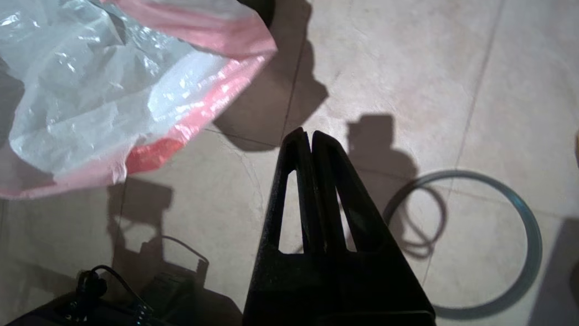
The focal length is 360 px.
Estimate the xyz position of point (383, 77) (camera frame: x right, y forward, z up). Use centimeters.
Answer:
(15.5, 59.3, 14.2)

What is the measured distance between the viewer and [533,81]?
549mm

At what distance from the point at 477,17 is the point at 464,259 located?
0.40 meters

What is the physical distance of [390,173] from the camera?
2.005ft

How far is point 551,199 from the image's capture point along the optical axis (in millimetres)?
569

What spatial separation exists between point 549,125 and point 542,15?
166 mm

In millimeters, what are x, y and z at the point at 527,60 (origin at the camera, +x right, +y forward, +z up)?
(366, 546, 159)

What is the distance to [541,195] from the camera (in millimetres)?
571

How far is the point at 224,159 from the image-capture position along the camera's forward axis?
2.189 ft

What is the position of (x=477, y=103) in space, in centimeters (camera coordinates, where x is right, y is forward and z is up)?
(29.9, 56.9, 9.5)

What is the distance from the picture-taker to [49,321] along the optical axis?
19.71 inches

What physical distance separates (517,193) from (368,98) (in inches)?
11.18

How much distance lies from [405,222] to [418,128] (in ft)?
0.53

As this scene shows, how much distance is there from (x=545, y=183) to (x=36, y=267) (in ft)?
3.38

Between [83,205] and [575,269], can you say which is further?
[83,205]

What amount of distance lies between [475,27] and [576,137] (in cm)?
23.0

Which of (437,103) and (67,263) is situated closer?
(437,103)

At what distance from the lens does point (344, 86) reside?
1.993 feet

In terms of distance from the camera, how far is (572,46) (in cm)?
53.2

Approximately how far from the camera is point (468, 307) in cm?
61.7
